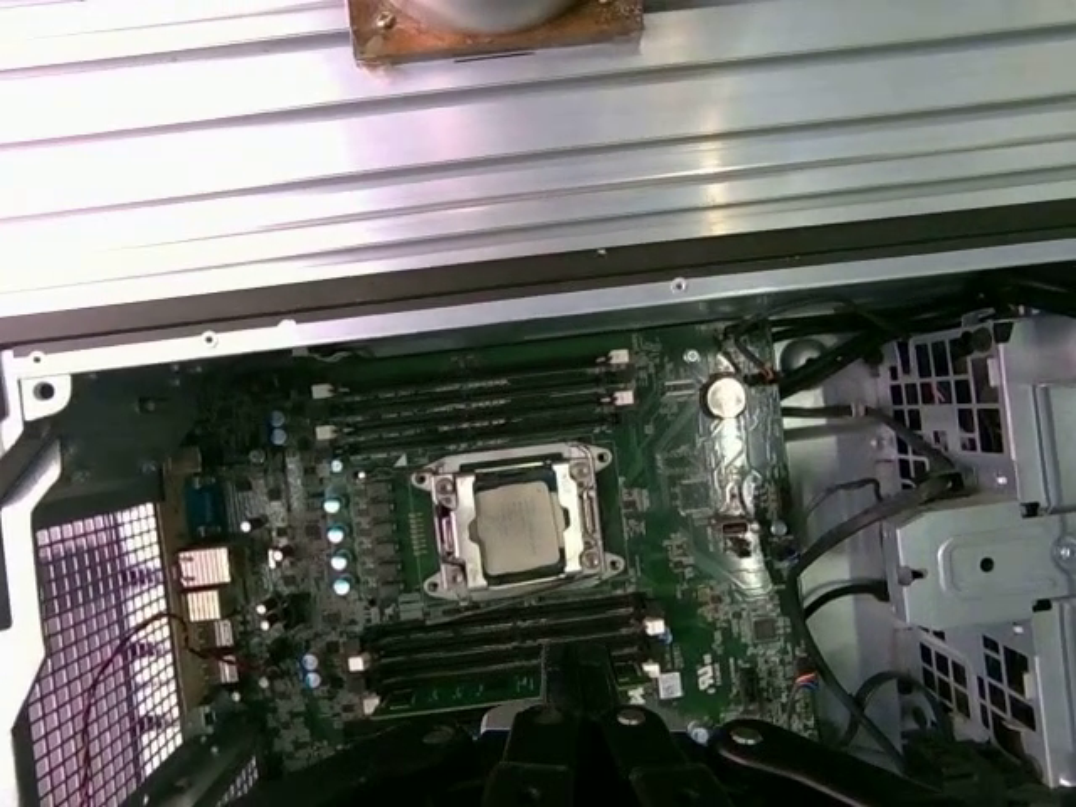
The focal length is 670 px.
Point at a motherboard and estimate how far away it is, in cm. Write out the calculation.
Location: (427, 520)
Opposite edges: (184, 568), (786, 525)
Apparent size = √((786 - 184)² + (568 - 525)²) = 604 px
Actual size ≈ 30.1 cm
Distance = focal length · actual size / apparent size = 670 · 30.1 / 604 = 33.4 cm
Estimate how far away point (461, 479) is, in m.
0.335
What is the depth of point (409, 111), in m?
0.362
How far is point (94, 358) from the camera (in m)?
0.193
